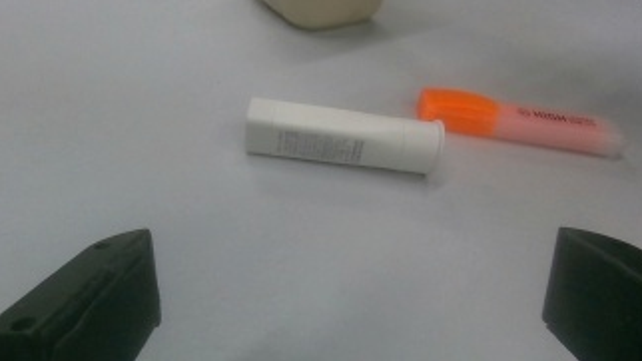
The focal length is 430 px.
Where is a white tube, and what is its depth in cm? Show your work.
Location: (302, 132)
Edge pixels: (248, 125), (442, 149)
Apparent size = √((442 − 248)² + (149 − 125)²) = 195 px
Actual size ≈ 8.8 cm
Depth = focal length × actual size ÷ apparent size = 430 × 8.8 ÷ 195 = 19.4 cm
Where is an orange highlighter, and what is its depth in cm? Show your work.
Location: (475, 114)
Edge pixels: (418, 103), (621, 144)
Apparent size = √((621 − 418)² + (144 − 103)²) = 207 px
Actual size ≈ 11.9 cm
Depth = focal length × actual size ÷ apparent size = 430 × 11.9 ÷ 207 = 24.7 cm
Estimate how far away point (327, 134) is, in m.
0.19
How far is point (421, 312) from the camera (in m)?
0.16
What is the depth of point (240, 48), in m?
0.26
